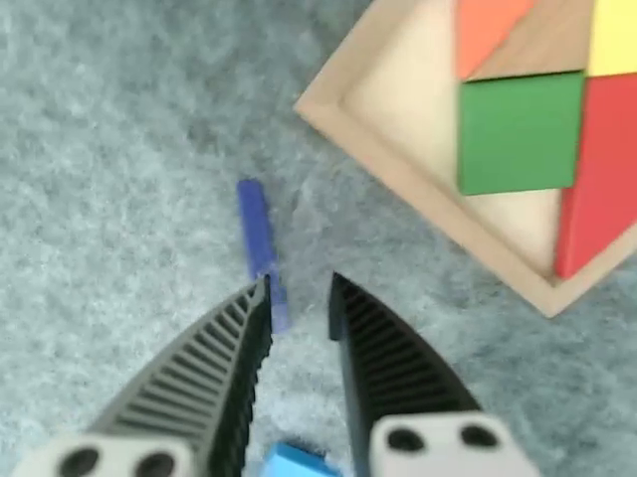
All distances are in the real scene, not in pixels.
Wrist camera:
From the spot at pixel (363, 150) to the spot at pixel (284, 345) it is 0.09 meters.
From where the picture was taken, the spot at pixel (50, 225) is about 0.17 meters away.
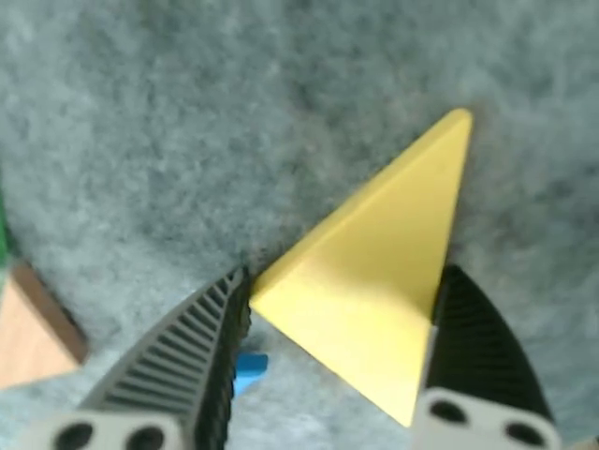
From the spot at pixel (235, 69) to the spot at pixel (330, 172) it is 0.03 meters.
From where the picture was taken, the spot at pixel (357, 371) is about 0.12 meters away.
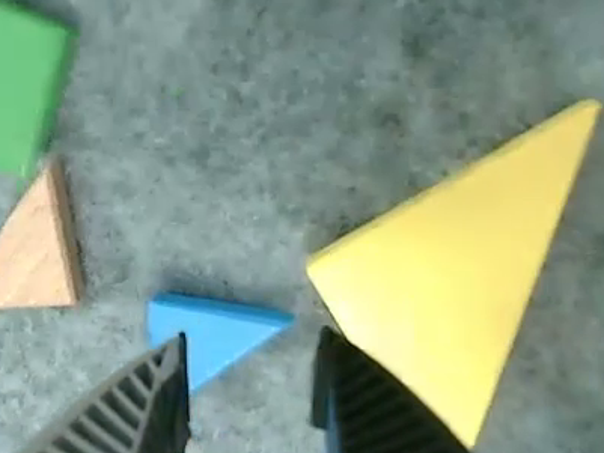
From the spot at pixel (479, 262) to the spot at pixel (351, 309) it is 0.03 meters.
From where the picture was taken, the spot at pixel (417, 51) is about 0.14 meters away.
